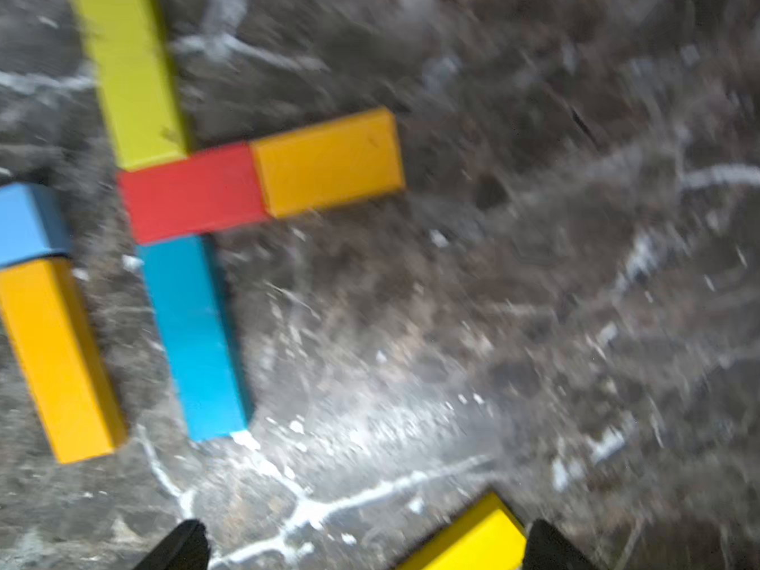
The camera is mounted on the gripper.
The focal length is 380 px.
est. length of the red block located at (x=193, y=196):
6 centimeters
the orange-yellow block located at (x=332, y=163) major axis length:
6 centimeters
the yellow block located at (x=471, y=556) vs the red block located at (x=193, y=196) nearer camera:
the red block
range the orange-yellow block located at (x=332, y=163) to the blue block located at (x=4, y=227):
15 centimeters
